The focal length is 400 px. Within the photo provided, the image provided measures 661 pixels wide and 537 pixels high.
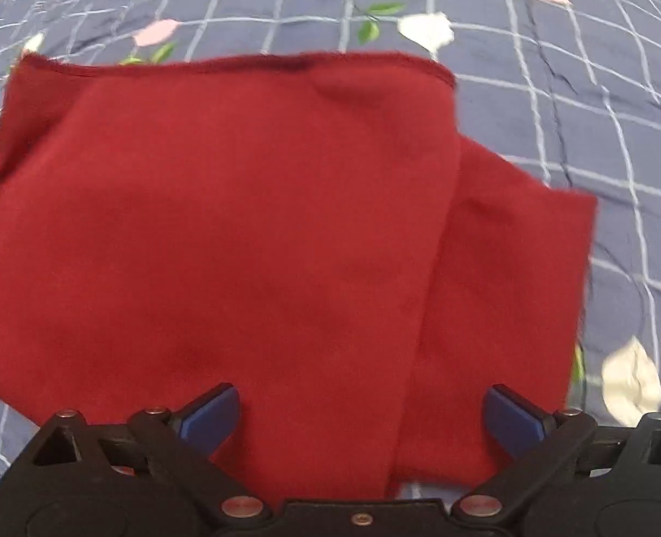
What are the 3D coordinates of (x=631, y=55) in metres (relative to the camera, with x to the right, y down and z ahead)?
(0.261, -0.198, 0.251)

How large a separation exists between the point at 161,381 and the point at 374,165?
0.507ft

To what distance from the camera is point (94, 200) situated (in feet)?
0.73

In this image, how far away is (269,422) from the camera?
6.58 inches

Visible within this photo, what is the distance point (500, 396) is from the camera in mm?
118

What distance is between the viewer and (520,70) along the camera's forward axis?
0.26m

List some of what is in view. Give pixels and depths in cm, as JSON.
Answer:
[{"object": "red garment", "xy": [222, 221], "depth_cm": 20.6}, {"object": "bed sheet", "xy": [655, 134], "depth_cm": 22.0}]

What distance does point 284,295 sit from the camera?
18.6 centimetres

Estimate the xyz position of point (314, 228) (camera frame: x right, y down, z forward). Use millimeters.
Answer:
(-8, -20, 197)

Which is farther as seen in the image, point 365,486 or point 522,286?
point 522,286

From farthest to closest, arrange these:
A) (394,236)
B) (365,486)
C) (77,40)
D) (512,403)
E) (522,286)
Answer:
1. (77,40)
2. (394,236)
3. (522,286)
4. (365,486)
5. (512,403)

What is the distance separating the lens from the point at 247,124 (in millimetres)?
233

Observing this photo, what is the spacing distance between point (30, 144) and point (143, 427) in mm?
308

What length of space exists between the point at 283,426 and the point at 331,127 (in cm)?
16.0

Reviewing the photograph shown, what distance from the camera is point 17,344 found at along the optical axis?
0.666 feet

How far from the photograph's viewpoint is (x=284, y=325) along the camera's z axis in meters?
0.18

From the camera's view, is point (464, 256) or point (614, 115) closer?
point (464, 256)

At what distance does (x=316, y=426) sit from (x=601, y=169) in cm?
22.9
